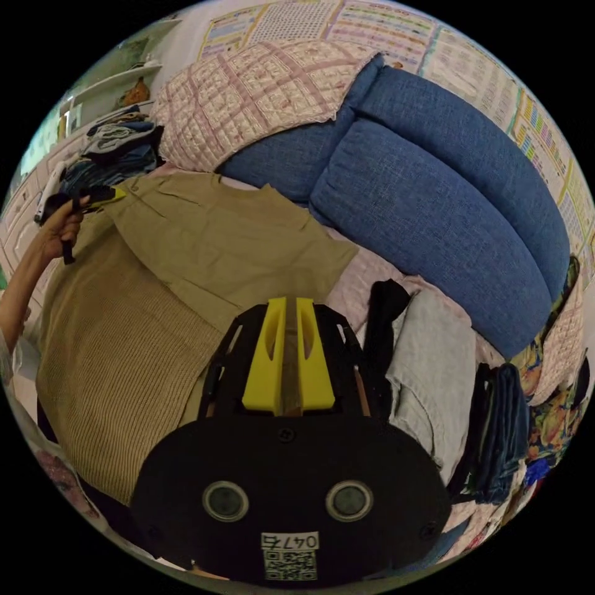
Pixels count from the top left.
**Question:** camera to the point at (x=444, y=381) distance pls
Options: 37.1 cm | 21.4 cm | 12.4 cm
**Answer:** 37.1 cm

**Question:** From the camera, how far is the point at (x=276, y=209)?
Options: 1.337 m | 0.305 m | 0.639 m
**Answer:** 0.639 m

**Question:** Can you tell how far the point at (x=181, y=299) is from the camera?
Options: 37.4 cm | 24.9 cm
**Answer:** 37.4 cm

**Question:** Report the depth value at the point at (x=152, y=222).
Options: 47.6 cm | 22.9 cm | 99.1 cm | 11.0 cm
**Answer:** 47.6 cm

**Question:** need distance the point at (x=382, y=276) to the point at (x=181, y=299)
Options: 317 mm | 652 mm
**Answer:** 652 mm

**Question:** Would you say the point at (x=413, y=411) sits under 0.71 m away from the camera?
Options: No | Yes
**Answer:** Yes

